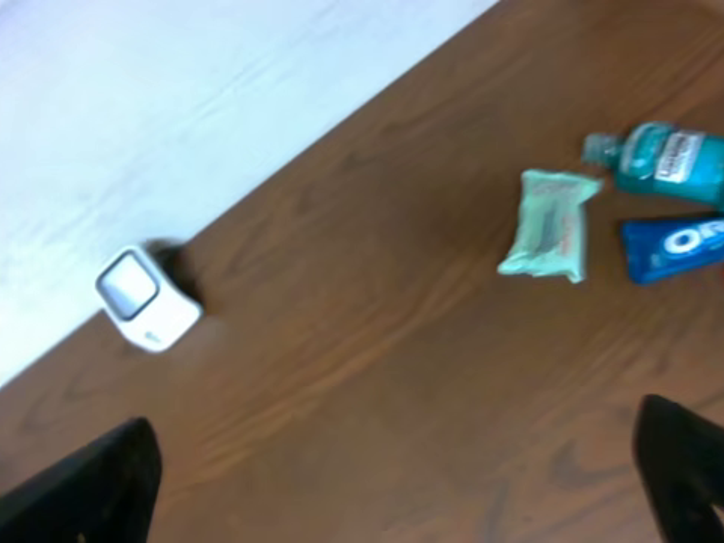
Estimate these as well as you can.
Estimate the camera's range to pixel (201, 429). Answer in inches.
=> about 24.2 in
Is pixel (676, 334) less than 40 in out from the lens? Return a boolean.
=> true
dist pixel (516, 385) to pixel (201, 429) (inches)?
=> about 15.2 in
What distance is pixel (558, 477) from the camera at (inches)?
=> about 17.1 in
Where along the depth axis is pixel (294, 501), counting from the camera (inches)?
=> about 20.7 in
